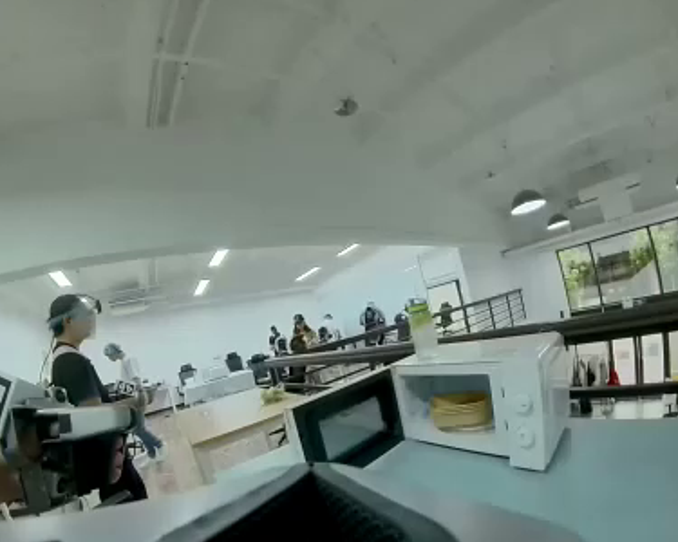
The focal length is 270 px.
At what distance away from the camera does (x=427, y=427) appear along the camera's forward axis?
697mm

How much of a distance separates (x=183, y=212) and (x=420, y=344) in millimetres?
2220

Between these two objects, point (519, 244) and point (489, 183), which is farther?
point (519, 244)

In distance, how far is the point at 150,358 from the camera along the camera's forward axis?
4.534 metres

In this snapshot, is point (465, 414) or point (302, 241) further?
point (302, 241)

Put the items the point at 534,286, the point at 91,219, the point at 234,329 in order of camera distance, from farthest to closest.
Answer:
1. the point at 534,286
2. the point at 234,329
3. the point at 91,219

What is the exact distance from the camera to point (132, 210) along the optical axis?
1.894 meters

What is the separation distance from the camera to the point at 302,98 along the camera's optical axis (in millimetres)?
2681

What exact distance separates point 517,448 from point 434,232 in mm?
4110

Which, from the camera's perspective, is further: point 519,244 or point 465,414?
point 519,244

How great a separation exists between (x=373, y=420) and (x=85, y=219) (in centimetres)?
243.6

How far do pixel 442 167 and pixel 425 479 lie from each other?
455.7 centimetres

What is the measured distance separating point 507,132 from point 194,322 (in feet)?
21.278

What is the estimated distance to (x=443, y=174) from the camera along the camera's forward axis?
441.2 centimetres

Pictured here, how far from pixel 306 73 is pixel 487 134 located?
8.902 ft

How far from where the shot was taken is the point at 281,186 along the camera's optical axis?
9.136 ft

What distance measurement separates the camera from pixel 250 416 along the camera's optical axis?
1.397 metres

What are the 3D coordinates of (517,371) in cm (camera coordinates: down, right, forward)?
(18.8, 36.7, 47.8)

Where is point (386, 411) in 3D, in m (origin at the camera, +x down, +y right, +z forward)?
(0.404, 0.144, 0.723)

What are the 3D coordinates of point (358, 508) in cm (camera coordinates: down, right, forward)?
(7.2, 0.8, 6.4)

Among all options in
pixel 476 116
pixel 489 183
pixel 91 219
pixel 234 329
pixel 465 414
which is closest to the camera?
pixel 465 414

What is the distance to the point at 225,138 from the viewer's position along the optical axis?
254.7 centimetres

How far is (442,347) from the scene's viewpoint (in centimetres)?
83.9
